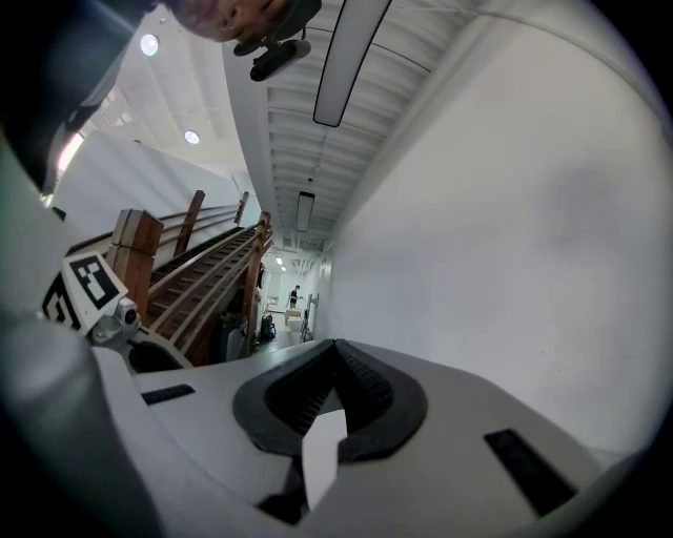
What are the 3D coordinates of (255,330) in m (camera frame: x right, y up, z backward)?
(-1.543, -1.194, -2.616)

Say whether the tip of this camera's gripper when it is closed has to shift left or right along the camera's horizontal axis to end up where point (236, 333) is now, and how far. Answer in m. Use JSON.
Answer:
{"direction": "left", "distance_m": 1.167}

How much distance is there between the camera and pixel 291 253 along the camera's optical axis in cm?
388.6

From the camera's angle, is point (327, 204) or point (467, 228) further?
point (327, 204)

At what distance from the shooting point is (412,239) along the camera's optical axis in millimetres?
790

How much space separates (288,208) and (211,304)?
1949 millimetres

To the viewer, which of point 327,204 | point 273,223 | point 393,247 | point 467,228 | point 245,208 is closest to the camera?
point 467,228

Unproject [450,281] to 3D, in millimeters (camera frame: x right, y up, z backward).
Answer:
(425, -58, -532)

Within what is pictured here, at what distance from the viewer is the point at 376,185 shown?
1.31 metres

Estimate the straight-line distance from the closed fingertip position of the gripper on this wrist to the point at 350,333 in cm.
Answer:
142.9

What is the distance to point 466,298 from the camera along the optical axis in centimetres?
45.4

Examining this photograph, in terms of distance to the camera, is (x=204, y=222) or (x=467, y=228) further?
(x=204, y=222)

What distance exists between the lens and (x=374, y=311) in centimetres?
106.3

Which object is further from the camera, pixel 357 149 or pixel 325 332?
pixel 325 332

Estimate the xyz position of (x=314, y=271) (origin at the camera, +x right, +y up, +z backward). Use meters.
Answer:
(-0.577, -0.142, -3.812)

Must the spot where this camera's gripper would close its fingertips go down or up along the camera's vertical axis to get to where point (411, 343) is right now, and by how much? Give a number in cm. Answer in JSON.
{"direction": "down", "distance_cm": 31.3}

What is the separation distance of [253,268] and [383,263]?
1923mm

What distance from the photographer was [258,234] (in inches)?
89.41

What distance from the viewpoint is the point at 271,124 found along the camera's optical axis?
111.1cm

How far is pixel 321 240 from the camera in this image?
362.8cm

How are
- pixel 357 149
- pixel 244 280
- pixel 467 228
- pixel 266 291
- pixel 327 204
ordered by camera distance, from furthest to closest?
pixel 266 291 > pixel 327 204 > pixel 244 280 > pixel 357 149 > pixel 467 228

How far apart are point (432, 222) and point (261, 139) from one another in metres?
1.54

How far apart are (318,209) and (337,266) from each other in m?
1.07

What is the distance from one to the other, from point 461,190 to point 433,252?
0.924 ft

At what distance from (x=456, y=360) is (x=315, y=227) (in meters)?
3.07

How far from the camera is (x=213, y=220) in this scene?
2.89 m

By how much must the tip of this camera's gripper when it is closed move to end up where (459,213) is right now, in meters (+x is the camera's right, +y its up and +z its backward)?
(0.472, 0.254, -0.408)
